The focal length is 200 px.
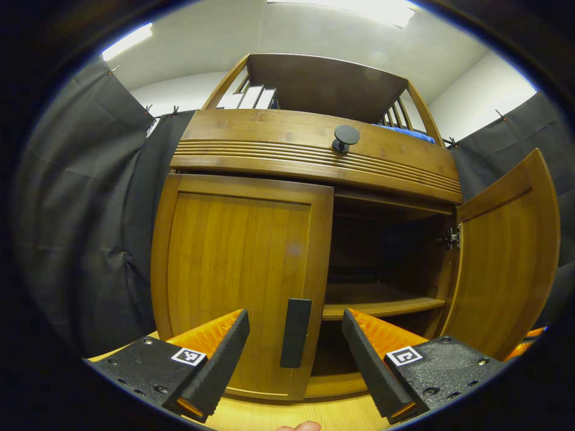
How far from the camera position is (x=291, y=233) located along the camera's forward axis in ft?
0.894

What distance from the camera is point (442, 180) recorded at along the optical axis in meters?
0.280

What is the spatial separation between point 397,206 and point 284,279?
0.787 feet

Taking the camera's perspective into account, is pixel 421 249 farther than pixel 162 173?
No

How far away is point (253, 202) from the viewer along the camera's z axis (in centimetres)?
27.9

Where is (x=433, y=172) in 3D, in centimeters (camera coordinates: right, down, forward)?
(28.0, -9.6, 28.4)

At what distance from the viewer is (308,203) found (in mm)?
279

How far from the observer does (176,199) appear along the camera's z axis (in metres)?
0.273

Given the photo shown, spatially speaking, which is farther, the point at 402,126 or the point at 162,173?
the point at 162,173

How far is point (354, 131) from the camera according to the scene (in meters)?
0.253

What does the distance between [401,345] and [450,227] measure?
0.347 m

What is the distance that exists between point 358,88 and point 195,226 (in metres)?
0.752

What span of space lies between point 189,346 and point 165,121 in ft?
4.429

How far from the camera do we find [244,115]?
0.993ft

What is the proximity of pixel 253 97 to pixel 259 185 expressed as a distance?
32.0 cm

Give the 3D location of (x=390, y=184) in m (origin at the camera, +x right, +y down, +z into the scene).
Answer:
(0.167, -0.059, 0.275)

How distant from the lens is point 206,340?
87mm

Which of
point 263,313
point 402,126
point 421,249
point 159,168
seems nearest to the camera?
point 263,313

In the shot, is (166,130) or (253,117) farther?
(166,130)

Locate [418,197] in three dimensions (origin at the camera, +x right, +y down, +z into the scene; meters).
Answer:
(0.234, -0.038, 0.285)

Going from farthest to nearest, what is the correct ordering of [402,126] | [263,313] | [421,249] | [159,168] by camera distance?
[159,168]
[402,126]
[421,249]
[263,313]

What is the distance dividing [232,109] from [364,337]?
41.8 cm

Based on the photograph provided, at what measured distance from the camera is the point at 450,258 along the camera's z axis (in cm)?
27.4
